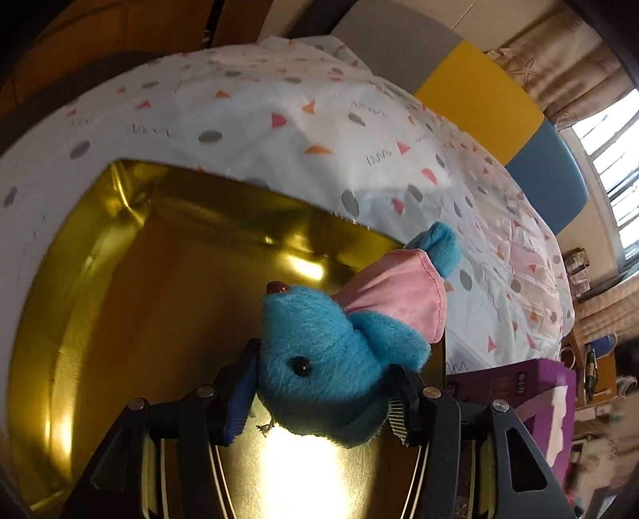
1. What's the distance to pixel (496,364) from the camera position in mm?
269mm.
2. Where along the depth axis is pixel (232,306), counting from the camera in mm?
166mm.
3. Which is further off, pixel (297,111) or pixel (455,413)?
Pixel (297,111).
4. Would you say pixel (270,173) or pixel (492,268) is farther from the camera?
Pixel (492,268).
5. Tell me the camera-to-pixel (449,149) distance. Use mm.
533mm.
